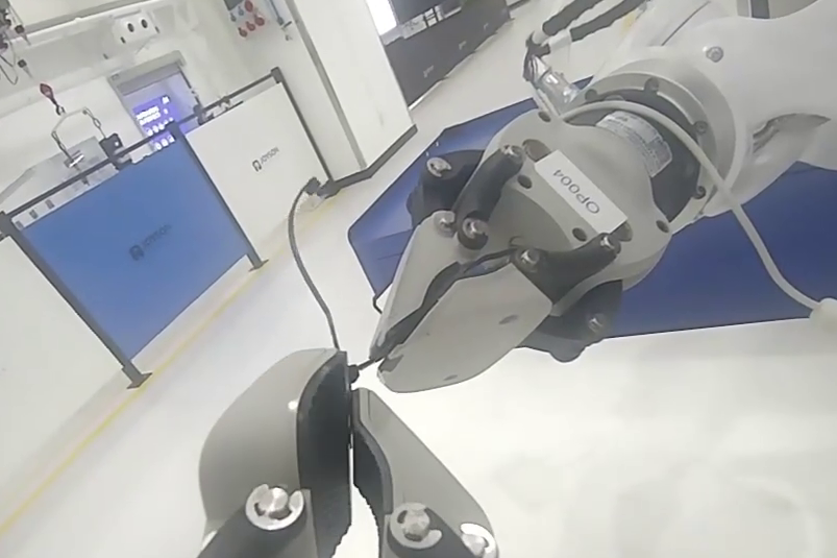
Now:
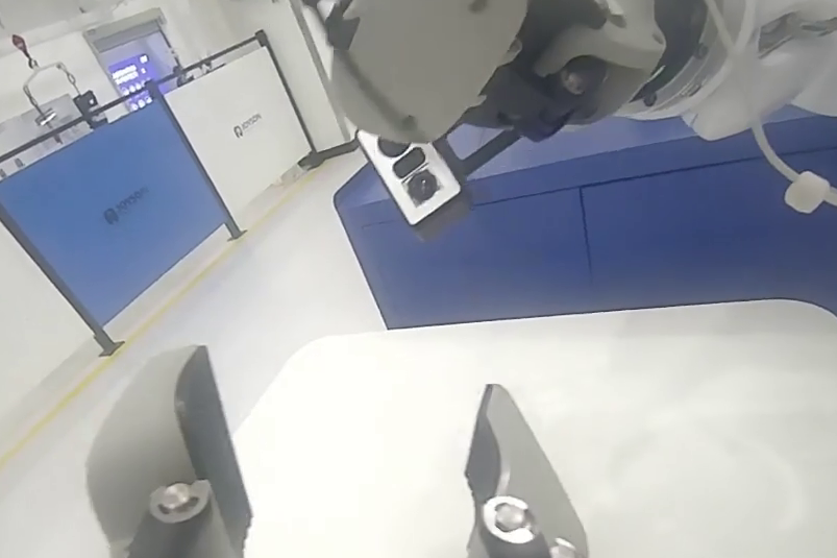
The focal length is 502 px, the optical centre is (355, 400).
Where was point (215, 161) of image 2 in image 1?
[235, 194]
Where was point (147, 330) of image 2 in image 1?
[173, 361]
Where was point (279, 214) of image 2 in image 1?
[298, 243]
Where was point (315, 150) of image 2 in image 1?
[331, 179]
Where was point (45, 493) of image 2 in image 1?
[77, 525]
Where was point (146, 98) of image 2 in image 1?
[169, 138]
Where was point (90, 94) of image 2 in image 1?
[115, 136]
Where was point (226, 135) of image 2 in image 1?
[245, 169]
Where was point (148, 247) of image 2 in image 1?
[173, 280]
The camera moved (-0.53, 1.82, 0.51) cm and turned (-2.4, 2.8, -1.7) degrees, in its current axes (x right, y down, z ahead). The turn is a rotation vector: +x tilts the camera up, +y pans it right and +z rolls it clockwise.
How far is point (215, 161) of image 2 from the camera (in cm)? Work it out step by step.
In image 1: (235, 194)
Lens distortion: small
Without the rotation = (235, 194) rotated by (2.4, -2.8, 1.7) degrees = (213, 162)
Parallax in x = 213 - 215 = -2 px, too small to triangulate
Depth ≈ 373.8 cm
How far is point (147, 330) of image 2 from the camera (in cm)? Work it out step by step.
In image 1: (173, 361)
Lens distortion: small
Without the rotation = (173, 361) rotated by (2.4, -2.8, 1.7) degrees = (145, 333)
Parallax in y = 333 - 330 = 3 px, too small to triangulate
Depth ≈ 314.8 cm
